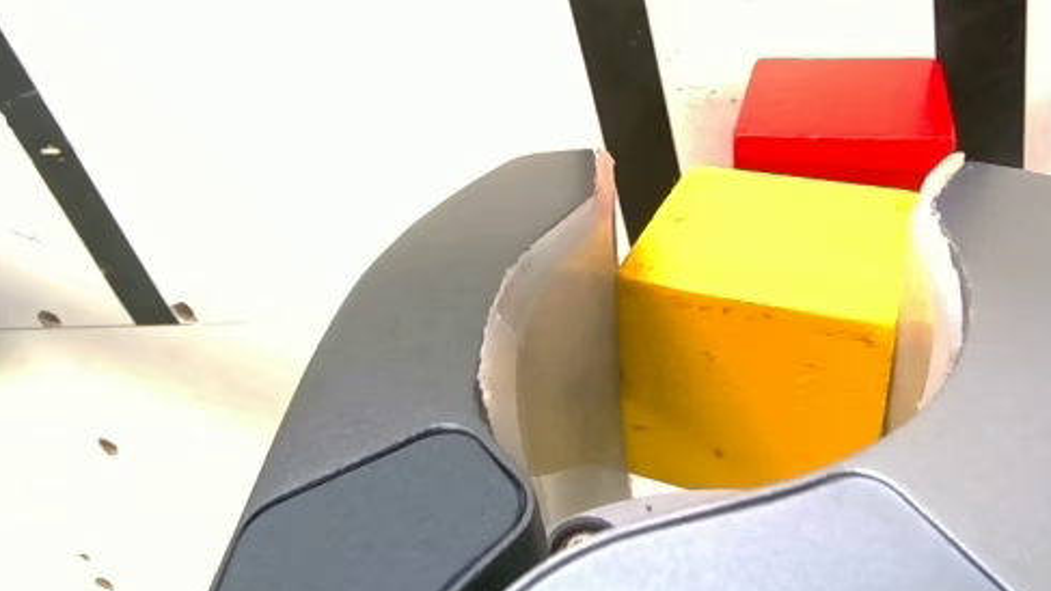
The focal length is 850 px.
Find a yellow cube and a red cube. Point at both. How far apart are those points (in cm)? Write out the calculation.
Yellow cube: pixel (760, 281), depth ≈ 11.6 cm
Red cube: pixel (870, 124), depth ≈ 15.8 cm
Offset across the image ≈ 3.9 cm
Depth offset = 15.8 − 11.6 = 4.2 cm
Total distance = √(offset across the image² + depth offset²) = √(3.9² + 4.2²) = 5.7 cm
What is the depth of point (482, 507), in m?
0.07
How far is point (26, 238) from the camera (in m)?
0.29
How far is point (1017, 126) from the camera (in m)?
0.19
